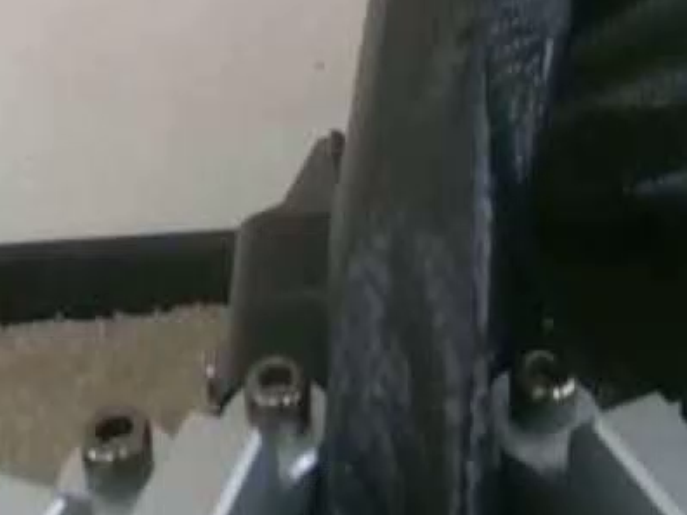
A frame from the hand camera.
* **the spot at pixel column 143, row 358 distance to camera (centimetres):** 59.8
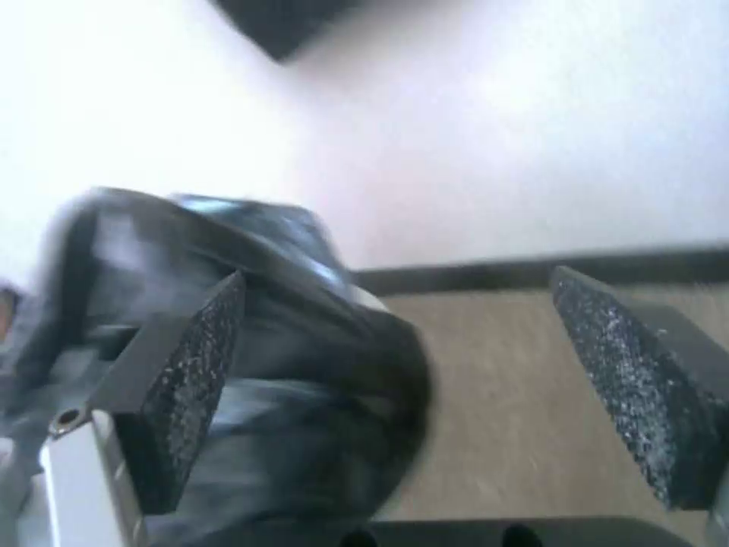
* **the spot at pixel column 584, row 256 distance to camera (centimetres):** 52.4
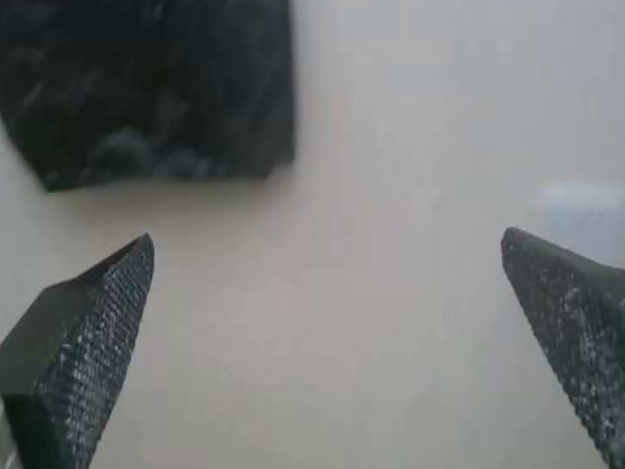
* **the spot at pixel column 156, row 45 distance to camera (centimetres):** 38.1
